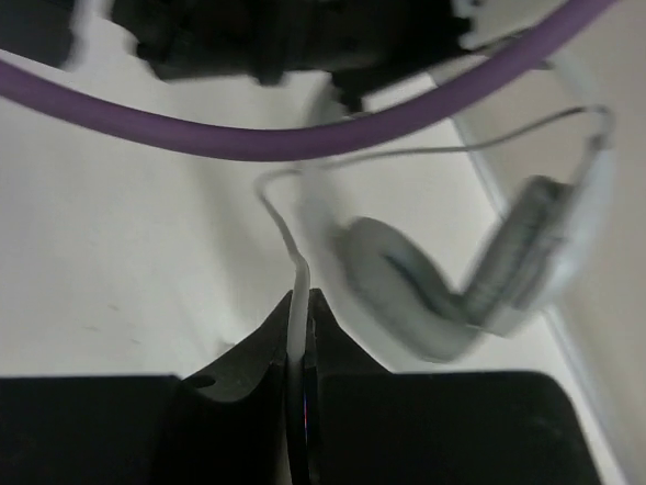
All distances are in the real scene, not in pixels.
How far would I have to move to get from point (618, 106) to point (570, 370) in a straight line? 361 millimeters
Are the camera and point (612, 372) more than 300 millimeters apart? Yes
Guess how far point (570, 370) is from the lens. 607 millimeters
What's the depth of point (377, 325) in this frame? 287 millimeters
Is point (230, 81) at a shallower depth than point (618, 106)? No
